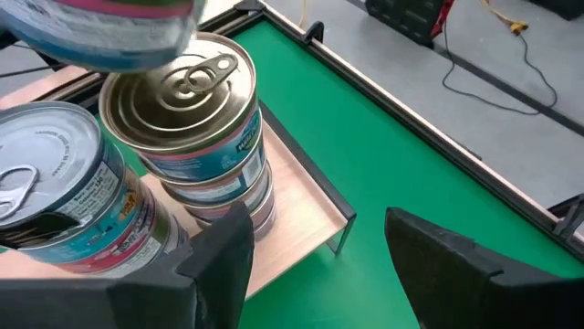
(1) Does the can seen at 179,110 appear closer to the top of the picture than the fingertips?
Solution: yes
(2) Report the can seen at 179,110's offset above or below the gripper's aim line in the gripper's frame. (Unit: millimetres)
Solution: up by 28
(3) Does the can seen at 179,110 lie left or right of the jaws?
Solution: left
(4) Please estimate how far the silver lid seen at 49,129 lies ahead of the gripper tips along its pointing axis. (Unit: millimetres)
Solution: 78
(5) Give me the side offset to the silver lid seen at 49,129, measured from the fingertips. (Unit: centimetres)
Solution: left by 16
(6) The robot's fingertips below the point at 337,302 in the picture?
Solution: no
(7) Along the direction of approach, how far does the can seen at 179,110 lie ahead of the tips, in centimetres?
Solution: 7
